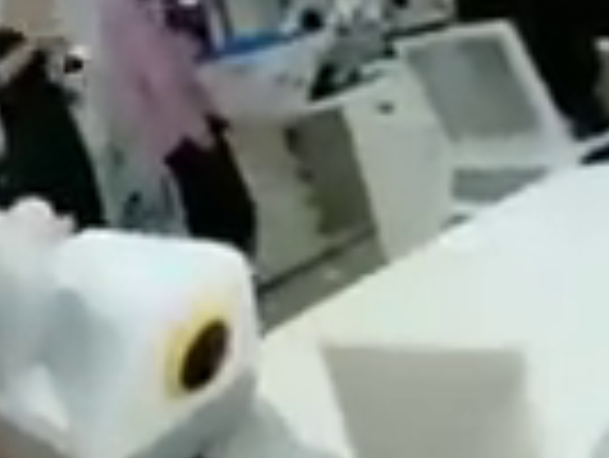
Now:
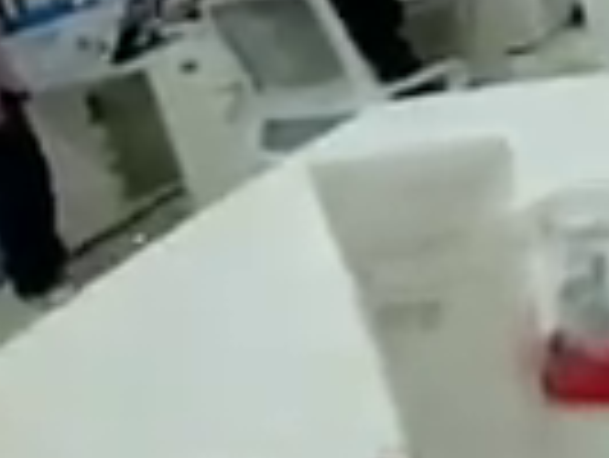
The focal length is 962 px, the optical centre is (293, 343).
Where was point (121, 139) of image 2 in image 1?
[317, 175]
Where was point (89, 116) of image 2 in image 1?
[286, 150]
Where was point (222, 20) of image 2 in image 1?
[418, 63]
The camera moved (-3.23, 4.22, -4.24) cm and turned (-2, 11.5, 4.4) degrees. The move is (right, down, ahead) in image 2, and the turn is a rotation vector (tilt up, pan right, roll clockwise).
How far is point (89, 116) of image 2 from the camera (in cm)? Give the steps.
Same point in image 1: (286, 150)
Lens distortion: too large to triangulate
Depth by eye ≈ 379.4 cm
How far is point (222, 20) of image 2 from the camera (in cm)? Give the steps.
Same point in image 1: (418, 63)
Lens distortion: too large to triangulate
Depth by eye ≈ 249.1 cm
